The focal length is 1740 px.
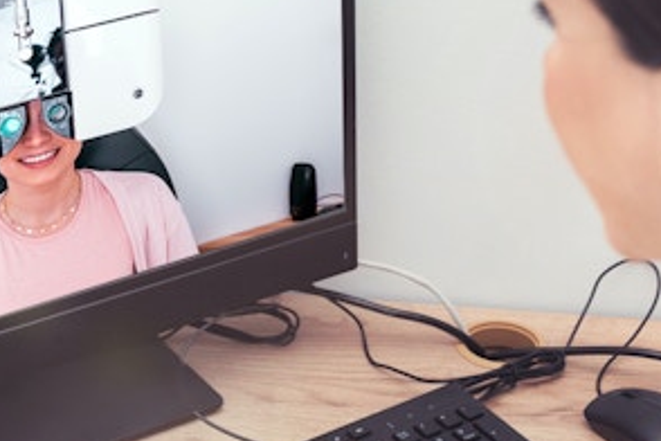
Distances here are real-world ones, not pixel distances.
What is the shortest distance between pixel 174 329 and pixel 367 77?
0.28m

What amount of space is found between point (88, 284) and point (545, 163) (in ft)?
1.45

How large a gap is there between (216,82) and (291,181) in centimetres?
12

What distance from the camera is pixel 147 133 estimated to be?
1.30 metres

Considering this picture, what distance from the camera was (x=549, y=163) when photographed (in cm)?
154

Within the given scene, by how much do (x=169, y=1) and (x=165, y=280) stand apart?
0.22 meters

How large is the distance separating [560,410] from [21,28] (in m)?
0.53

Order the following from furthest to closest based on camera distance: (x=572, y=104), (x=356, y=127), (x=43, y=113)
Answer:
(x=356, y=127)
(x=43, y=113)
(x=572, y=104)

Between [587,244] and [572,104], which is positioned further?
[587,244]

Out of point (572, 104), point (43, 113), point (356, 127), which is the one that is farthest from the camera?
point (356, 127)

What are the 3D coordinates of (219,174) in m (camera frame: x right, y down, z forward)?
(-0.09, -0.04, 1.35)

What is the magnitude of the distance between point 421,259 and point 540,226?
0.36 feet

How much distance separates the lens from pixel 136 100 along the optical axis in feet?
4.21

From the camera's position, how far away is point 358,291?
160 centimetres

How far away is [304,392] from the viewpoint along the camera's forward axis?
1.42 m

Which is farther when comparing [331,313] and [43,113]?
[331,313]

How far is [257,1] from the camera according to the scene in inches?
52.4

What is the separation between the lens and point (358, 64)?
1.51m

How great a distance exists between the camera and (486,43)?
1496 millimetres

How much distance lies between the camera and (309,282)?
4.79 feet

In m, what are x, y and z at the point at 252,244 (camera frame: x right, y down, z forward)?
(-0.06, 0.02, 1.40)

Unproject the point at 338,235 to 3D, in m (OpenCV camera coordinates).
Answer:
(0.01, 0.01, 1.45)

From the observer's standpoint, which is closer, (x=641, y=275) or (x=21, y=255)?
(x=21, y=255)
